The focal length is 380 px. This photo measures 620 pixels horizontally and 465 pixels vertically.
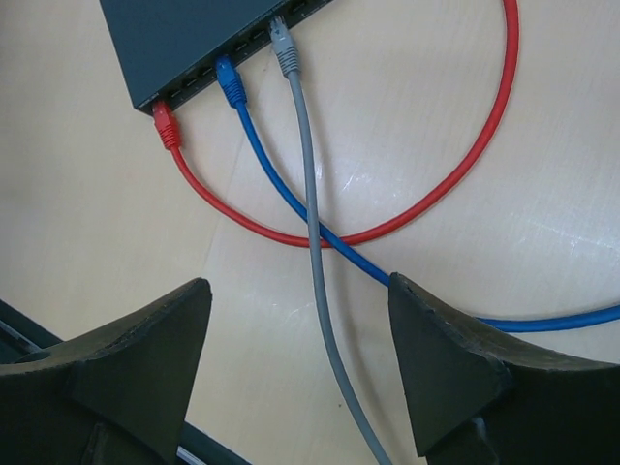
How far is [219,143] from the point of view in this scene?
0.878 feet

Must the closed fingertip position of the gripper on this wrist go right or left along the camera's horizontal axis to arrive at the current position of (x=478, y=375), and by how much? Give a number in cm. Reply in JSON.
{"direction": "right", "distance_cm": 3.6}

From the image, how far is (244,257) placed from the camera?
0.835 feet

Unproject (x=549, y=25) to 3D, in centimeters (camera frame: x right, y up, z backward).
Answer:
(12.4, 10.9, -19.7)

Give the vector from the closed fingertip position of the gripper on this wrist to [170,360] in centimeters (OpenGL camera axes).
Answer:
(-3.5, -1.7, 4.1)

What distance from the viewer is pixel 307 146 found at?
0.735ft

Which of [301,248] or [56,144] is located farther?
[56,144]

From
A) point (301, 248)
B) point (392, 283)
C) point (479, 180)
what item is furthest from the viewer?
point (301, 248)

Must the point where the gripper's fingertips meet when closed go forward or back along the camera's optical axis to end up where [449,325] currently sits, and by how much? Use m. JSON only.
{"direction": "back", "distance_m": 0.055}

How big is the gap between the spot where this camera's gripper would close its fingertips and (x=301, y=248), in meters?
0.092

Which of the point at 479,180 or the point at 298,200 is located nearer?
the point at 479,180

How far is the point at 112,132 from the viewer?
0.306 m

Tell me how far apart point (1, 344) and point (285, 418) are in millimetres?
267

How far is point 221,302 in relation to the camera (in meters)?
0.259

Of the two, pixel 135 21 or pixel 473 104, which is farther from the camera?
pixel 135 21

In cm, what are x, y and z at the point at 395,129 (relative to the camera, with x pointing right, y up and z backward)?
(4.9, 6.2, -22.3)

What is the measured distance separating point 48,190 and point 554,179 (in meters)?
0.376

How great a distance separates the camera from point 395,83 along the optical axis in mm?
225

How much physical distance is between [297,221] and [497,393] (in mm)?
187

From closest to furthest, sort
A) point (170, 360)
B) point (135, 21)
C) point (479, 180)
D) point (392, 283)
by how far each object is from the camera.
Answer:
1. point (170, 360)
2. point (392, 283)
3. point (479, 180)
4. point (135, 21)

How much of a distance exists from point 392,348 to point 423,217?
0.076 m

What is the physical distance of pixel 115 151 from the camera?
11.92 inches

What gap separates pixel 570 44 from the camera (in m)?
0.193

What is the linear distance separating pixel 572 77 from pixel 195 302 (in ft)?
0.687

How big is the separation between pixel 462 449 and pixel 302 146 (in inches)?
7.09

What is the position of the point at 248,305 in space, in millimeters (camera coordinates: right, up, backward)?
(-42, -46, -251)

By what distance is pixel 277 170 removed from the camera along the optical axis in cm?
25.0
